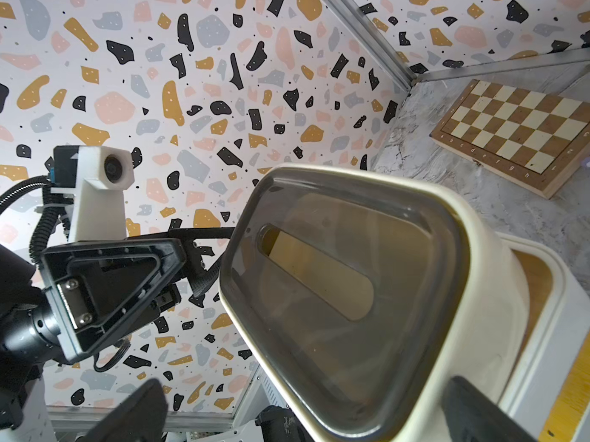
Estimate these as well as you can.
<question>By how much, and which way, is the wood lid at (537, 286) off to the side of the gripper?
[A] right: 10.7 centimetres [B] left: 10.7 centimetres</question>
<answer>[A]</answer>
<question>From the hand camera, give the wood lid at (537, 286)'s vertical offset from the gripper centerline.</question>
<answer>Up: 0.7 centimetres</answer>
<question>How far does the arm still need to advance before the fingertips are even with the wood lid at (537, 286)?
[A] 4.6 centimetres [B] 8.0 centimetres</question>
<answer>[A]</answer>
